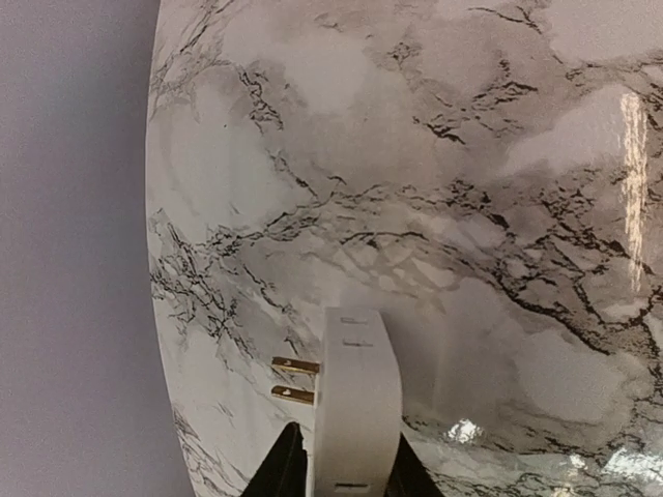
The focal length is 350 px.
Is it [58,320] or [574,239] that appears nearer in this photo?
[574,239]

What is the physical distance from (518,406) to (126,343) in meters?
0.321

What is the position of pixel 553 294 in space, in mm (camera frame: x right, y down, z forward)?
(55, 10, 77)

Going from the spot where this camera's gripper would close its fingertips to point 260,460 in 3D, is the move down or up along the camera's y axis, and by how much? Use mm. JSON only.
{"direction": "down", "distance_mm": 63}

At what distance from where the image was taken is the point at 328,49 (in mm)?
110

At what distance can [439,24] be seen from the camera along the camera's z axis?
0.085 metres

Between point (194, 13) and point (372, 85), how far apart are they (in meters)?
0.146

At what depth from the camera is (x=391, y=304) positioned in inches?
4.26

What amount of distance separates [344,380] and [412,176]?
60 millimetres

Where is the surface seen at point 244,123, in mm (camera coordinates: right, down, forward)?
(-41, -57, 141)

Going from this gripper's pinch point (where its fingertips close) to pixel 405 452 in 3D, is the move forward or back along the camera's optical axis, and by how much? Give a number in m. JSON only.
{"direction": "back", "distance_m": 0.020}

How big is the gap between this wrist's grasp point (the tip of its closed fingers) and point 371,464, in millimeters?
34

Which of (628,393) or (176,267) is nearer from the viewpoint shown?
(628,393)

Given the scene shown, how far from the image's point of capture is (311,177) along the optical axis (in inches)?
4.79

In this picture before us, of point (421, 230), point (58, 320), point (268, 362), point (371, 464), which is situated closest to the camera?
point (371, 464)

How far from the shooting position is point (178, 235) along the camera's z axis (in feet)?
0.622

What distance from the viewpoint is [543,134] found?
74mm

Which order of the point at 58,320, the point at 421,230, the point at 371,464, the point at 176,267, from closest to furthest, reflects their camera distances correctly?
the point at 371,464, the point at 421,230, the point at 176,267, the point at 58,320

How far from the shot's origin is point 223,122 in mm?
151

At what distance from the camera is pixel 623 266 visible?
6.5 centimetres

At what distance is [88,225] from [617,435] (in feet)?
1.166

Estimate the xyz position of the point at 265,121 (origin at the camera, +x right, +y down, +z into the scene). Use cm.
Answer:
(-2.9, -5.4, 13.3)

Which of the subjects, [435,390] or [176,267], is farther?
[176,267]

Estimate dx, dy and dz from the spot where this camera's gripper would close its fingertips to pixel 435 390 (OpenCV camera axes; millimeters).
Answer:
(30, -11, 9)

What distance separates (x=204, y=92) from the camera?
0.160 meters

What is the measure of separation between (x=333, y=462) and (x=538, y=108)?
9.5 centimetres

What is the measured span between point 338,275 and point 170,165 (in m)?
0.137
